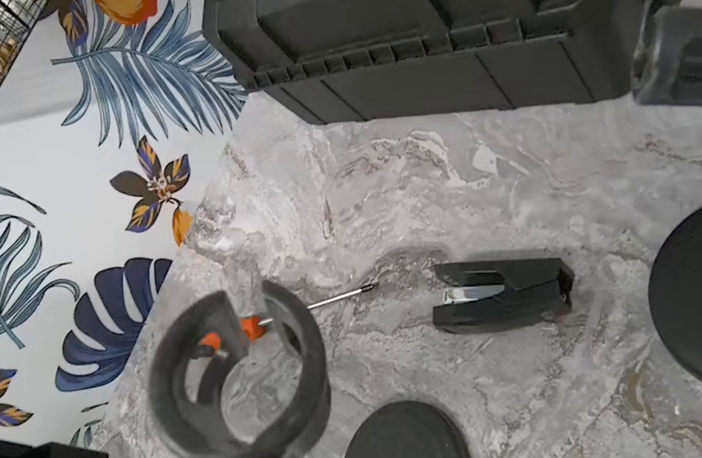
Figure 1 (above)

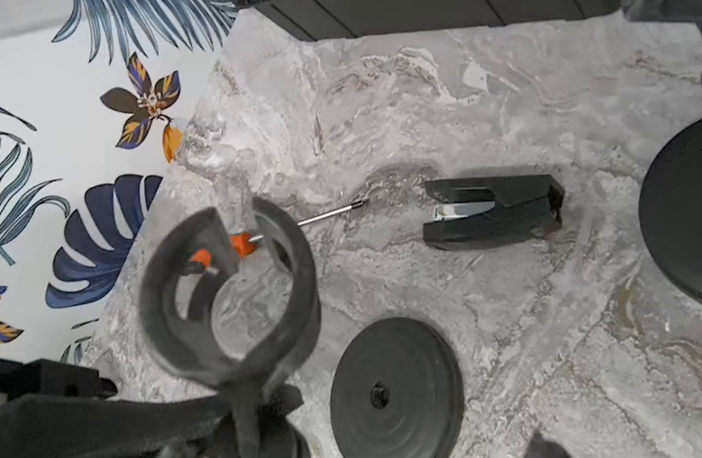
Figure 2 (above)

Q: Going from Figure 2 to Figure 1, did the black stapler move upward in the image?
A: no
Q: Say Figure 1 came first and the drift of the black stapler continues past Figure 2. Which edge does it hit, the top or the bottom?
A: the top
